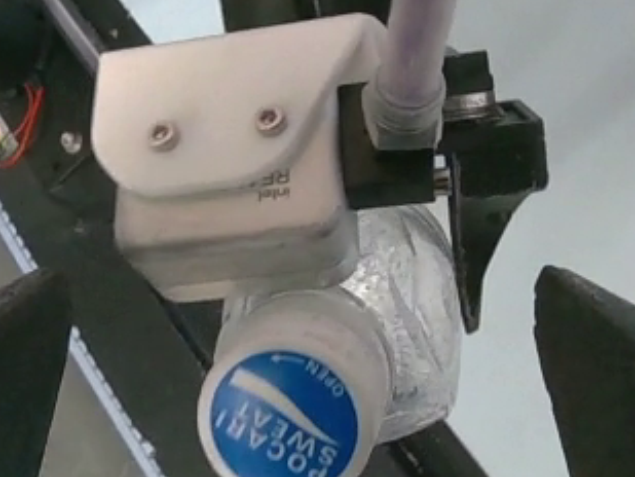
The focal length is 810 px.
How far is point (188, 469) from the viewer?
1.547ft

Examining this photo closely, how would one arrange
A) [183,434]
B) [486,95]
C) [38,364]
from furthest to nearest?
[183,434] → [486,95] → [38,364]

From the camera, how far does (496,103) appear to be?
0.186 metres

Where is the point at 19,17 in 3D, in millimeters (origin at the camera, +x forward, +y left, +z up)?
(505, 192, 142)

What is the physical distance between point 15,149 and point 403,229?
0.427 metres

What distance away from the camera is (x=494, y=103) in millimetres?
185

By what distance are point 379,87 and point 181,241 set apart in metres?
0.043

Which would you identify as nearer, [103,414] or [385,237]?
[385,237]

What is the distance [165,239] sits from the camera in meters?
0.141

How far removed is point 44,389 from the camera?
13.6cm

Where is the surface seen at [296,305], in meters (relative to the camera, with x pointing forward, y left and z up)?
(0.155, 0.004, -0.013)

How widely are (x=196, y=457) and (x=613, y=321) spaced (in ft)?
1.286

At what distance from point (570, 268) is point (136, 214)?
0.320 m

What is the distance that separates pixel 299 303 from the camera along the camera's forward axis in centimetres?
15.6

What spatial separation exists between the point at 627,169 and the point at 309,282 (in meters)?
0.303

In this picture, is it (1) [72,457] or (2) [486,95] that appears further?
(1) [72,457]

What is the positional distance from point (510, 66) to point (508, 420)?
0.619ft

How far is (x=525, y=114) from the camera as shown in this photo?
0.605ft

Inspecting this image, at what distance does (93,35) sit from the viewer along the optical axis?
542 millimetres

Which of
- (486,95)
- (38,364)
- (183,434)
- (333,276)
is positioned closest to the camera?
(38,364)

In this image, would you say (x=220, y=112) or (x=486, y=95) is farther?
(x=486, y=95)

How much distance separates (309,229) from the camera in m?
0.139

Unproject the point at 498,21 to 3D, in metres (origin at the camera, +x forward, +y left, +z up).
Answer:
(0.444, -0.101, 0.121)
